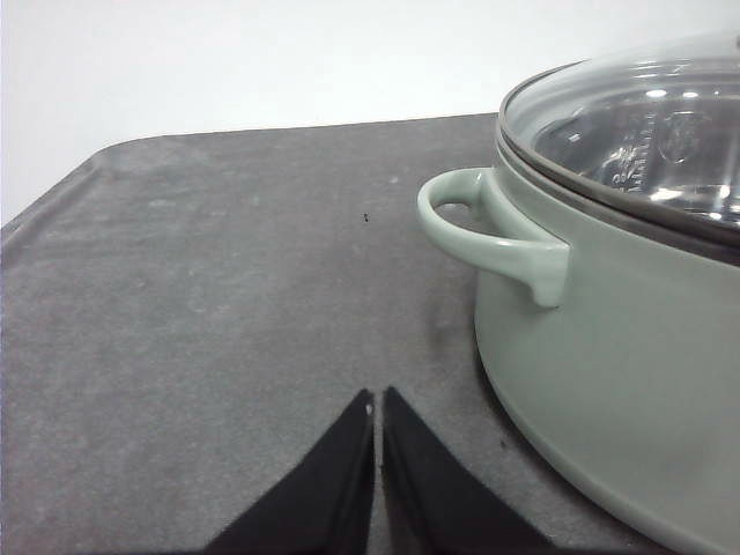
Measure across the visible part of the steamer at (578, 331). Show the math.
Actual size ≈ 21.8 cm
Edges: (578, 61), (578, 489)
Size in pixels = 489 - 61 = 428 px
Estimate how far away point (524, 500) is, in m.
0.233
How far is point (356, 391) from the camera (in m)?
0.296
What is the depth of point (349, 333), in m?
0.341
